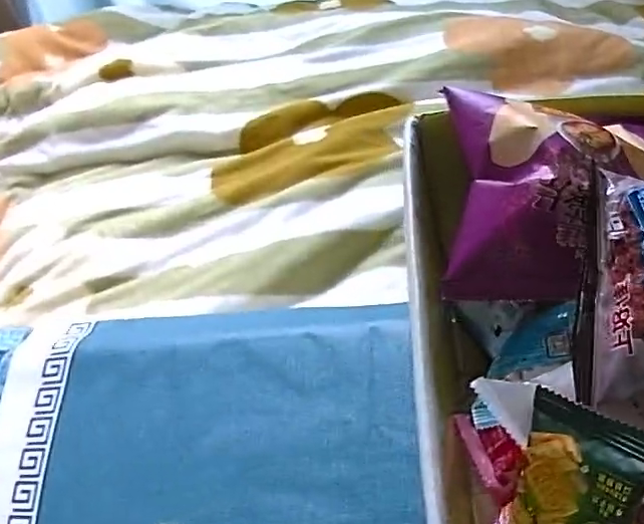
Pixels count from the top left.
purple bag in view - yes
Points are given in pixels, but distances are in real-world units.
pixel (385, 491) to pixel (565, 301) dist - 142 mm
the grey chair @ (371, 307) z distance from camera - no grey chair in view
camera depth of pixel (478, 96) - 305 mm
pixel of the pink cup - not in view
